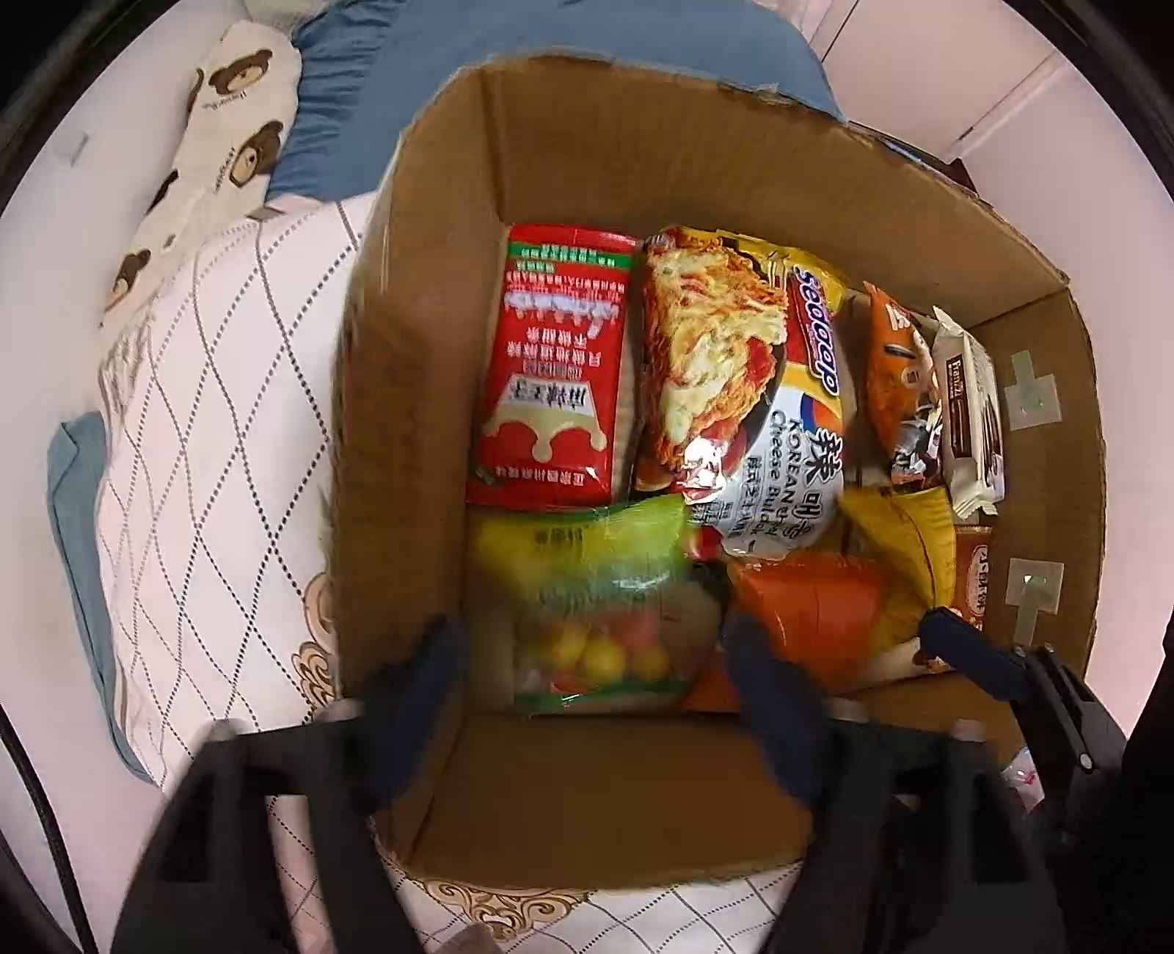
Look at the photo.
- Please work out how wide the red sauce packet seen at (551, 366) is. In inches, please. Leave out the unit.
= 2.2
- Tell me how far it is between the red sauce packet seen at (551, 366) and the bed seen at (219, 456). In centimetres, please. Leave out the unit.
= 19.4
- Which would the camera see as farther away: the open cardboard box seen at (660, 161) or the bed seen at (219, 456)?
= bed
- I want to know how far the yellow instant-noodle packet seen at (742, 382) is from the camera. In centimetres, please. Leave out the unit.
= 16.5
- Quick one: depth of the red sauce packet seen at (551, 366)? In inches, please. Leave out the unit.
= 7.2
